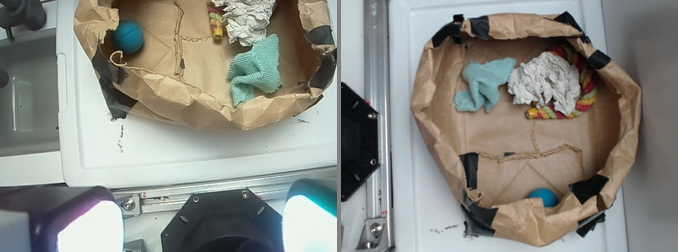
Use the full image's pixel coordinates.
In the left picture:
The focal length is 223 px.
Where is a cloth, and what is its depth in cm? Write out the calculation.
Position in the image: (256, 71)
Edges: (248, 50), (264, 92)
Apparent size = √((264 - 248)² + (92 - 50)²) = 45 px
Real size ≈ 5.4 cm
Depth = focal length · real size / apparent size = 223 · 5.4 / 45 = 26.8 cm
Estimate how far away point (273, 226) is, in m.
0.245
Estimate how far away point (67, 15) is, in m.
0.308
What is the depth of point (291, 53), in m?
0.291
